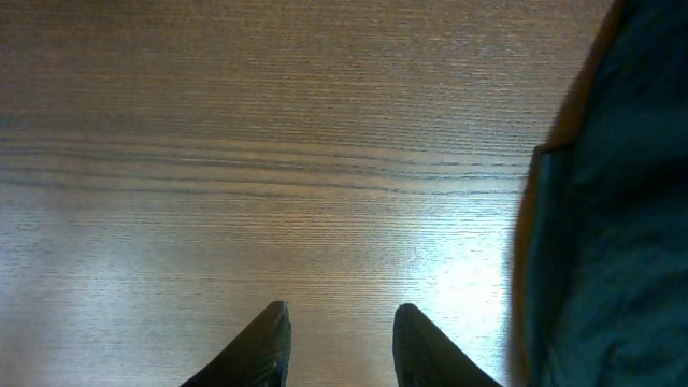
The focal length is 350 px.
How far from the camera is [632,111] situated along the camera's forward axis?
19.7 cm

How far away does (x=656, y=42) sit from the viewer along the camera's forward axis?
189 mm

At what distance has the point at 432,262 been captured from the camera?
25.0 cm

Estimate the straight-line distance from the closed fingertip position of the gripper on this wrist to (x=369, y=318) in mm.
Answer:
185

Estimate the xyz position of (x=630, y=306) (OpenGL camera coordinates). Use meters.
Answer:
(0.181, -0.072, -0.216)

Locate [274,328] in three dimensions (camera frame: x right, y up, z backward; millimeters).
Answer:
(-15, -31, -78)

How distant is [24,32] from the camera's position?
0.635 ft

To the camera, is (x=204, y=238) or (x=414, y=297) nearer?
(x=204, y=238)

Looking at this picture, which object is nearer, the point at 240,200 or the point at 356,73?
the point at 356,73

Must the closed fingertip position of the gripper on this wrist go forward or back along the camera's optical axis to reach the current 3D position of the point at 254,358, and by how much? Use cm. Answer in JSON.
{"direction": "back", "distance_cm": 3.1}

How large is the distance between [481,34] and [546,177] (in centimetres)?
9.7

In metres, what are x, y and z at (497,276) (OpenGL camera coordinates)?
(0.115, -0.062, -0.256)

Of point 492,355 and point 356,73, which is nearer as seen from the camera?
point 356,73

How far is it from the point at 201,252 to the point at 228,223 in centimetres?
3.1

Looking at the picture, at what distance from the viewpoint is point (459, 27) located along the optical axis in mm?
196

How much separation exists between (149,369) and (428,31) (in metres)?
0.33

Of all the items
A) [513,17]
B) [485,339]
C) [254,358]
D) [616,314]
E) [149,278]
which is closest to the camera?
[254,358]

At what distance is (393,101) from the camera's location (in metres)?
0.21

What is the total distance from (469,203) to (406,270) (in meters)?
0.07

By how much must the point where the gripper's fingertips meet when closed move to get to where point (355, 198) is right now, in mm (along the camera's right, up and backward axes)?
(10, 31, -137)

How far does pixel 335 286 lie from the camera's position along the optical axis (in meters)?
0.26

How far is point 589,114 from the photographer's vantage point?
0.20 m

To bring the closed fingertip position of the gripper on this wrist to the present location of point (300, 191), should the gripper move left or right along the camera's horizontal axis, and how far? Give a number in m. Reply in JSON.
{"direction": "left", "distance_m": 0.026}

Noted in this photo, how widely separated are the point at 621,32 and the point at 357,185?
0.17m

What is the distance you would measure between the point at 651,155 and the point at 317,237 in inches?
8.18

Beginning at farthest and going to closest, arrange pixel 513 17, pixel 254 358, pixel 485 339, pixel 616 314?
pixel 485 339 > pixel 616 314 > pixel 513 17 > pixel 254 358

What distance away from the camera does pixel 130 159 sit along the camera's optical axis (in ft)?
0.72
